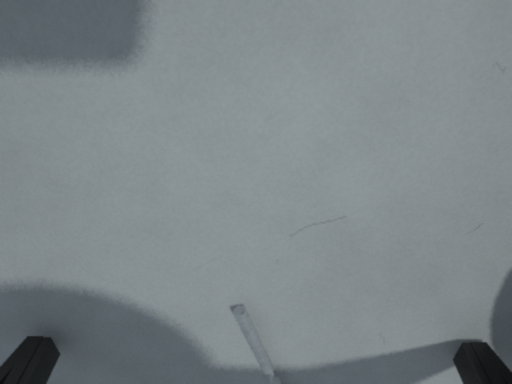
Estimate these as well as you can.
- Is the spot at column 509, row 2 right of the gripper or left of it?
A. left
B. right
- B
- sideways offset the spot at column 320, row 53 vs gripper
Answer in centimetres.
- 1.1 cm right
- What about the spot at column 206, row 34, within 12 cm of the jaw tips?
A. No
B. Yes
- B
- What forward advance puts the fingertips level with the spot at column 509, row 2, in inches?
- 0.2 in
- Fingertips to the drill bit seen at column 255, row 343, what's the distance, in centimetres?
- 0.5 cm
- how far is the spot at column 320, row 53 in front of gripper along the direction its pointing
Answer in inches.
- 0.2 in
